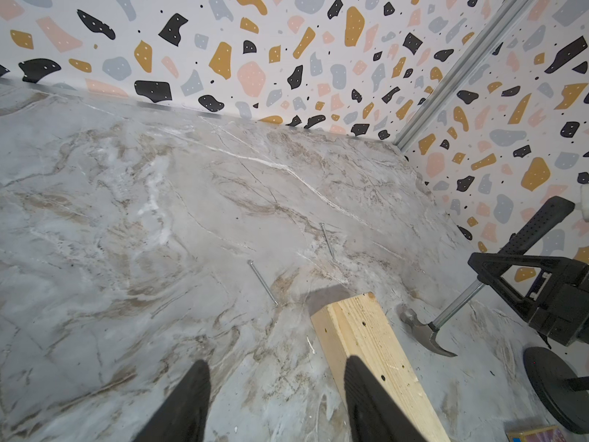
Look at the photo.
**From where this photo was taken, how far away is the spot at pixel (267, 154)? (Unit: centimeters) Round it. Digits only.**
46

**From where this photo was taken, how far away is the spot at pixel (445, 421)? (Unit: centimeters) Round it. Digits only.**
31

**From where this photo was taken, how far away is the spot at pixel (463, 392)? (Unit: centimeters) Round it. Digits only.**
35

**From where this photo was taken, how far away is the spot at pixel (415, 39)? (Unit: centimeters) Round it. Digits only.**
56

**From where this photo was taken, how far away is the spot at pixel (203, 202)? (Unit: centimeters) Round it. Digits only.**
34

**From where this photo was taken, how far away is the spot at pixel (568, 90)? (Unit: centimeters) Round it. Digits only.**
53

